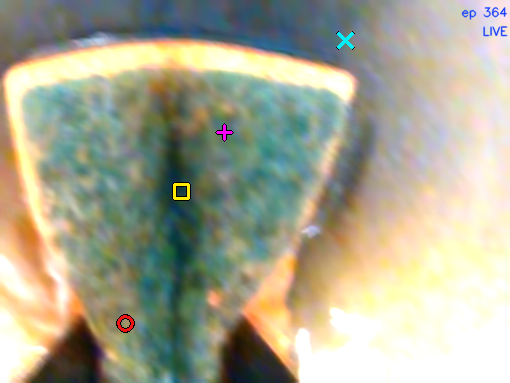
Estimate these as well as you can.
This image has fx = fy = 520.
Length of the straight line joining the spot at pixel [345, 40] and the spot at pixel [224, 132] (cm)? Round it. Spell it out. three centimetres
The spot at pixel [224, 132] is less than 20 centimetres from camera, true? yes
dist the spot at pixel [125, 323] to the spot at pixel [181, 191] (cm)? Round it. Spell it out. two centimetres
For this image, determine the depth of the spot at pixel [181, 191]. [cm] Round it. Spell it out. eight centimetres
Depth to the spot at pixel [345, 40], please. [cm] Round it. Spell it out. ten centimetres
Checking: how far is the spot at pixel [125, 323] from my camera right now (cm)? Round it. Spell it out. eight centimetres
